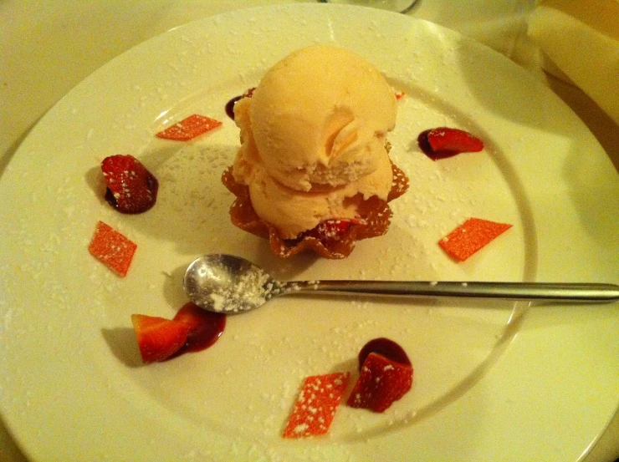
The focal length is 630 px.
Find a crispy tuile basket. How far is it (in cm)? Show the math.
Location: (307, 241)
Endpoints: (232, 221), (389, 220)
Apparent size = √((389 − 232)² + (221 − 220)²) = 157 px
Real size ≈ 7.2 cm
Distance from the camera = focal length × real size ÷ apparent size = 630 × 7.2 ÷ 157 = 28.9 cm
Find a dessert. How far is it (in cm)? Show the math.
Location: (315, 154)
Endpoints: (302, 251), (330, 47)
Apparent size = √((330 − 302)² + (251 − 47)²) = 206 px
Real size ≈ 8.7 cm
Distance from the camera = focal length × real size ÷ apparent size = 630 × 8.7 ÷ 206 = 26.6 cm
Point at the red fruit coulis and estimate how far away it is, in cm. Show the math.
Location: (384, 351)
Endpoints: (361, 348), (407, 355)
Apparent size = √((407 − 361)² + (355 − 348)²) = 47 px
Real size ≈ 2.0 cm
Distance from the camera = focal length × real size ÷ apparent size = 630 × 2.0 ÷ 47 = 26.8 cm
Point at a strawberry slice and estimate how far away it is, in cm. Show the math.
Location: (381, 376)
Endpoints: (367, 408), (394, 342)
Apparent size = √((394 − 367)² + (408 − 342)²) = 71 px
Real size ≈ 2.9 cm
Distance from the camera = focal length × real size ÷ apparent size = 630 × 2.9 ÷ 71 = 25.7 cm
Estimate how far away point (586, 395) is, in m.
0.25
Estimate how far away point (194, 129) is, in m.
0.34
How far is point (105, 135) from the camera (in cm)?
33.3
